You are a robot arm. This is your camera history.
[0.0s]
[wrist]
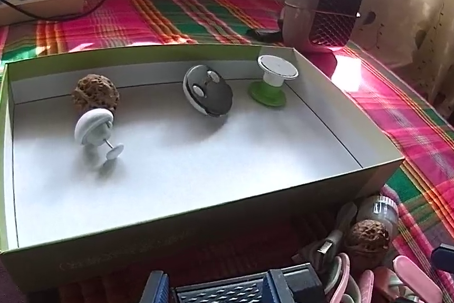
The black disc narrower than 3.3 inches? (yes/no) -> Yes.
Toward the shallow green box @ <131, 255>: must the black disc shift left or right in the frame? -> left
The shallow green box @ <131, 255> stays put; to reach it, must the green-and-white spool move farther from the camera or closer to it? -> closer
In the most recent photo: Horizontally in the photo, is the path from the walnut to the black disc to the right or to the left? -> right
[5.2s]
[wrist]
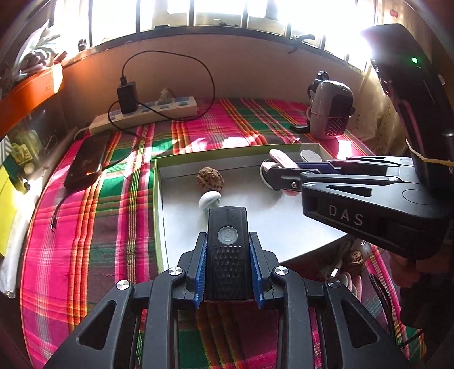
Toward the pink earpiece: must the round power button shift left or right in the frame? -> right
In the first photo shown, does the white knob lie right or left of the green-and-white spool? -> left
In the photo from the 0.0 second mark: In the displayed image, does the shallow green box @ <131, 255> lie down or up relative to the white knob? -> down
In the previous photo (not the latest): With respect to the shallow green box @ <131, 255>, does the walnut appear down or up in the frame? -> up
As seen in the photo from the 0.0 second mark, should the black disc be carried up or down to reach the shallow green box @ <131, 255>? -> down
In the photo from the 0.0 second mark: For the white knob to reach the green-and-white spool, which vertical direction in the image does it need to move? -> up
